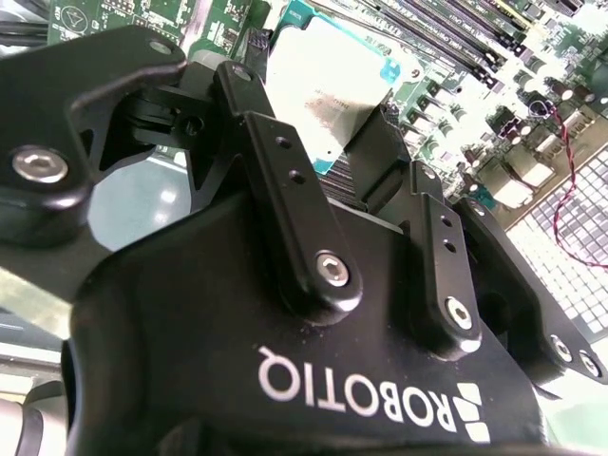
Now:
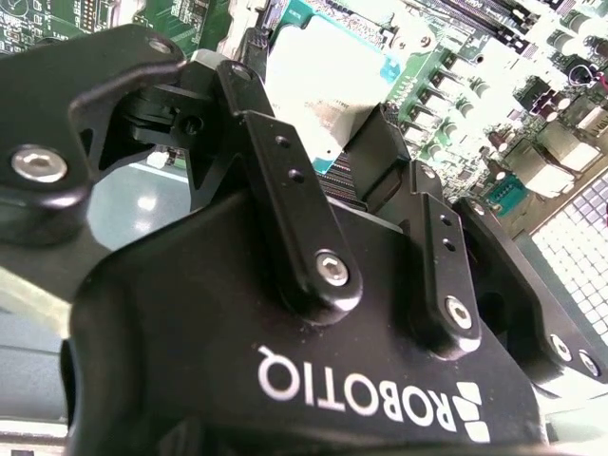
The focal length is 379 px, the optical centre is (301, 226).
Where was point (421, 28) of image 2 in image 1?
[412, 62]
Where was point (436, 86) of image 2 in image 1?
[422, 110]
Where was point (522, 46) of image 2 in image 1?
[492, 82]
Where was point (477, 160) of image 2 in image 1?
[454, 173]
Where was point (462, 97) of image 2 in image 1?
[443, 119]
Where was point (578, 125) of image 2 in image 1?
[537, 149]
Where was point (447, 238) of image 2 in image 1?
on the gripper
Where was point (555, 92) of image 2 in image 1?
[518, 120]
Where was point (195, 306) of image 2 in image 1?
on the gripper
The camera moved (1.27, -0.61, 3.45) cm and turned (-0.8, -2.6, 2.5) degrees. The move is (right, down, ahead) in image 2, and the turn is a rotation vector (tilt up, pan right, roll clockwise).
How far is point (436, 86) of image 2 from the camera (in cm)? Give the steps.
Same point in image 1: (422, 110)
Lens distortion: small
With the camera's turn undone = (422, 110) rotated by (0.8, 2.6, -2.5) degrees = (436, 97)
Parallax in y = 97 - 86 = 11 px
Pixels from centre = 97 - 226 = -129 px
Depth = (focal length * move down - pixels from centre * move ahead) / parallax = (379 * (-0.61) - (-129) * 3.45) / 11 = (-231.19 - (-445.05)) / 11 = 213.86 / 11 = 19.4 cm
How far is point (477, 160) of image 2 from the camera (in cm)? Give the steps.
Same point in image 1: (454, 173)
Lens distortion: small
With the camera's turn undone = (454, 173) rotated by (0.8, 2.6, -2.5) degrees = (472, 159)
Parallax in x = 472 - 477 = -5 px, too small to triangulate
Depth by eye: about 23.6 cm
